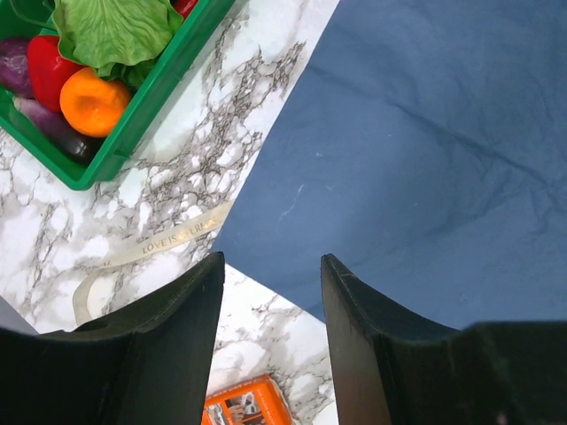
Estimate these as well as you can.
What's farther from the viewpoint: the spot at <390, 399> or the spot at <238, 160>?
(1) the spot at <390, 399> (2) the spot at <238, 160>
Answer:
(2) the spot at <238, 160>
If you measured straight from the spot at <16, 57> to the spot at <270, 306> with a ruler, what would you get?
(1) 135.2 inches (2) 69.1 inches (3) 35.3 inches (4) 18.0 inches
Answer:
(4) 18.0 inches
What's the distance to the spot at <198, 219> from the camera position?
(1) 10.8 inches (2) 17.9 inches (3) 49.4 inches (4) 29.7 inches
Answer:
(2) 17.9 inches
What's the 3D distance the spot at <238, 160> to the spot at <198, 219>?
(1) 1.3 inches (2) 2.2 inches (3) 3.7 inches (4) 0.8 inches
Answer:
(3) 3.7 inches
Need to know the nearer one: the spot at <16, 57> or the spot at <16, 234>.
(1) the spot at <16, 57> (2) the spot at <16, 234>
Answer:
(1) the spot at <16, 57>
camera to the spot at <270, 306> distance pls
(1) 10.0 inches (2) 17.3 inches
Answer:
(2) 17.3 inches
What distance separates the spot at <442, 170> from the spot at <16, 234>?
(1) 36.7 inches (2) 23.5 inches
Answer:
(2) 23.5 inches
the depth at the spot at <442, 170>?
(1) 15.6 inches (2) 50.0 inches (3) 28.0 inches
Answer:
(1) 15.6 inches
